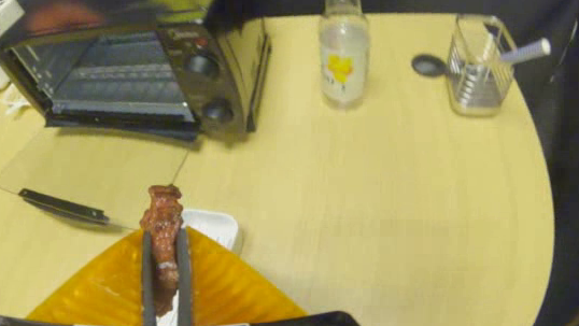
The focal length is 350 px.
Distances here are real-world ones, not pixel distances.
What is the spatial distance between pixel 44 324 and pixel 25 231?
0.426 meters

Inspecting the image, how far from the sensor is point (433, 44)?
1.780ft

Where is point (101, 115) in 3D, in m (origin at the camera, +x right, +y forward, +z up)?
(-0.264, 0.432, 0.072)

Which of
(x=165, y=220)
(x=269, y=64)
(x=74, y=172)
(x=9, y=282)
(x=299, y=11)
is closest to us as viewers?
(x=165, y=220)

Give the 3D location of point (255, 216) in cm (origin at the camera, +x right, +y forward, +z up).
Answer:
(-3.4, 37.9, -6.7)

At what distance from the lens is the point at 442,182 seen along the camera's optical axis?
1.279ft

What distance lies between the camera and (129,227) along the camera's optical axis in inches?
14.49

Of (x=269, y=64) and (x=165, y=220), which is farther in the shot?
(x=269, y=64)

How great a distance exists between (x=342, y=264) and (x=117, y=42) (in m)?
0.525

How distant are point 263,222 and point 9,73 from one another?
0.421m

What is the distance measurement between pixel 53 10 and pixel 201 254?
0.457 m

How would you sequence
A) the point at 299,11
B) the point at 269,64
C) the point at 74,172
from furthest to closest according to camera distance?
the point at 299,11, the point at 269,64, the point at 74,172

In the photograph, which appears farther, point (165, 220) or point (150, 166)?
point (150, 166)

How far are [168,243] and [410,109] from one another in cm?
41.4

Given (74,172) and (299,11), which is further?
(299,11)

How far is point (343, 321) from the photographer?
0.081m

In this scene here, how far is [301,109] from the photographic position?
1.549 feet

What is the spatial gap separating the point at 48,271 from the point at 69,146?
229 millimetres

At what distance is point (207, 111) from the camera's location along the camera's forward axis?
0.380m

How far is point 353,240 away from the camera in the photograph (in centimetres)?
35.6

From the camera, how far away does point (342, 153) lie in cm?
42.5

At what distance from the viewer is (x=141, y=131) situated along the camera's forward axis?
425mm

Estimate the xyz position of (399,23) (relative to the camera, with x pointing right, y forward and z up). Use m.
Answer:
(0.230, 0.589, 0.273)
